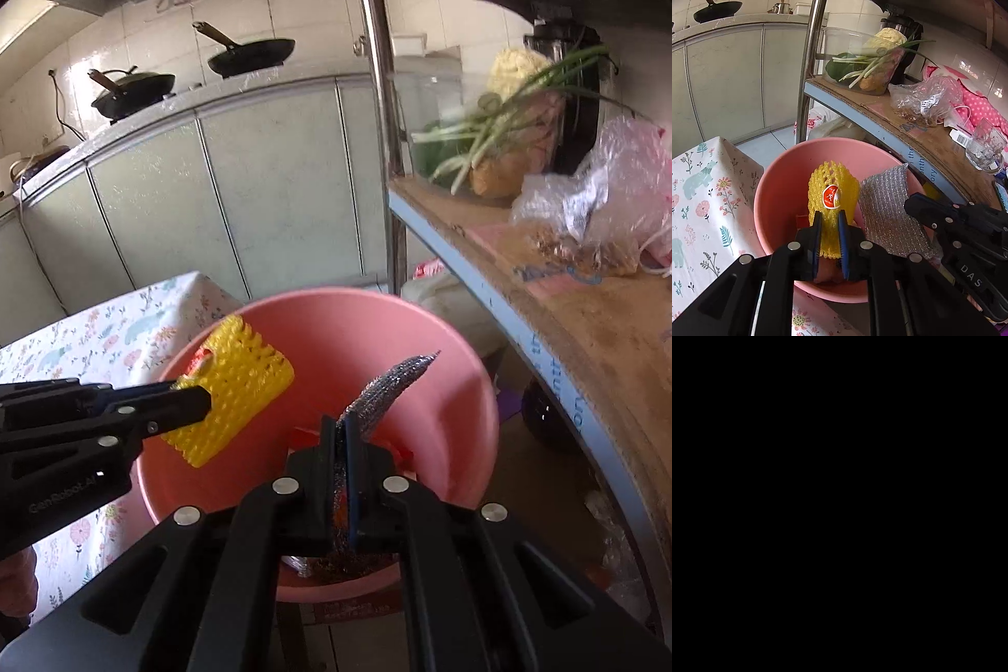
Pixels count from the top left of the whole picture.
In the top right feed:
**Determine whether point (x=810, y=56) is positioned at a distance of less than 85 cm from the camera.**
Yep.

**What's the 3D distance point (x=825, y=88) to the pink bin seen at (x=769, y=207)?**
roughly 31.7 cm

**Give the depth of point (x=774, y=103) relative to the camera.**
84.6 cm or so.

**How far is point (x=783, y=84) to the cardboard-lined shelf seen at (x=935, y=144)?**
About 85.6 cm.

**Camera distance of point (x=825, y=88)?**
Point (x=825, y=88) sits about 36.1 cm away.

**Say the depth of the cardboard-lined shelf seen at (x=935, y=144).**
25.6 cm, roughly.

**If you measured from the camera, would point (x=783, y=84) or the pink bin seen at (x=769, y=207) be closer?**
The pink bin seen at (x=769, y=207), by the look of it.

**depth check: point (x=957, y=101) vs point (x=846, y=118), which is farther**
Point (x=846, y=118) is further.

